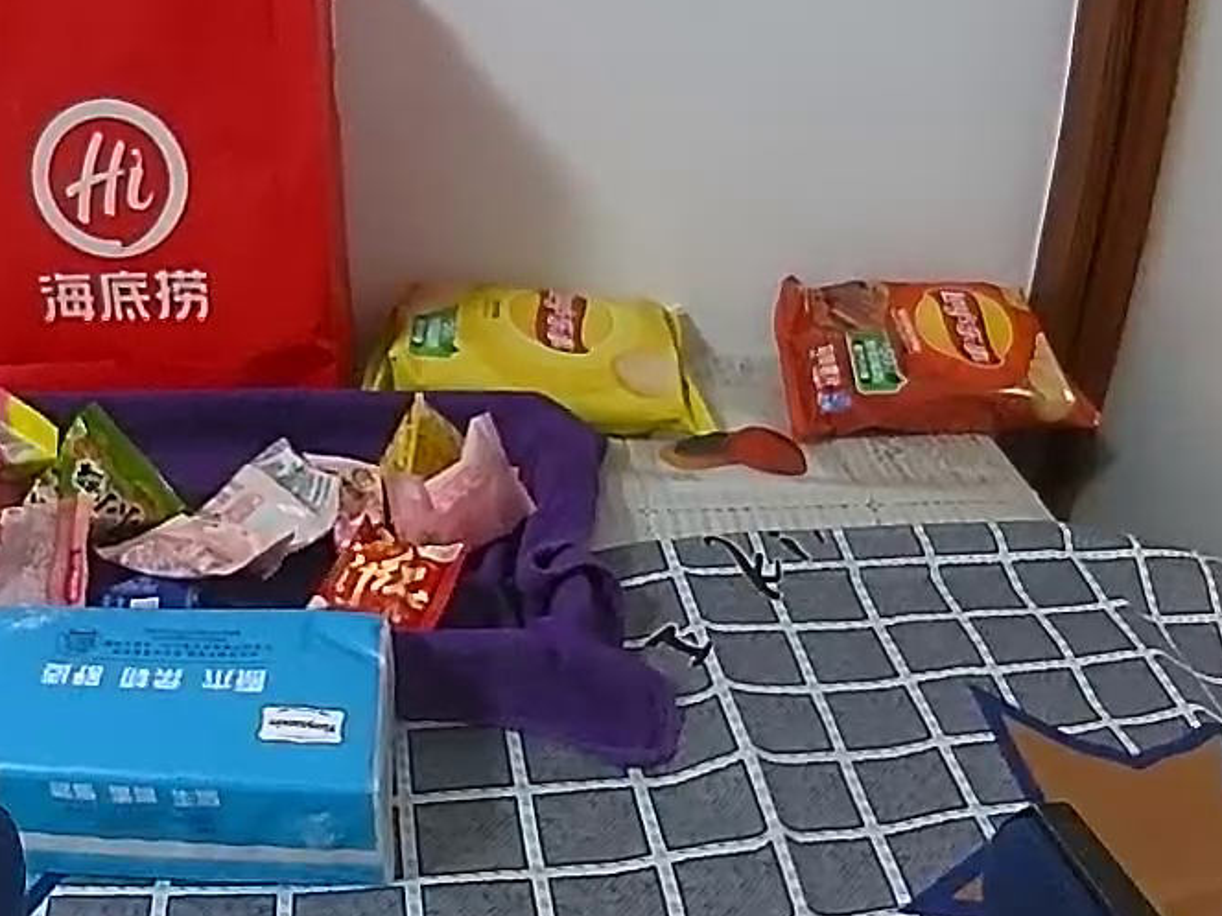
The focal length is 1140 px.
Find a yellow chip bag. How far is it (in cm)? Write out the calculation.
Location: (537, 351)
Edges: (392, 318), (699, 381)
Apparent size = √((699 - 392)² + (381 - 318)²) = 313 px
Real size ≈ 17.4 cm
Distance from the camera = focal length · real size / apparent size = 1140 · 17.4 / 313 = 63.4 cm
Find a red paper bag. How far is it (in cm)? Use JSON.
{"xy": [124, 157], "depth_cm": 52.4}
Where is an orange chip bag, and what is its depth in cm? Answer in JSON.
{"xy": [926, 356], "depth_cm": 63.6}
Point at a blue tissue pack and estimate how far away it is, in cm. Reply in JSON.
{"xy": [168, 736], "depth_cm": 33.9}
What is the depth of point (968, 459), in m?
0.619
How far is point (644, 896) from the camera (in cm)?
35.7
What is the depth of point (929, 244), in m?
0.694
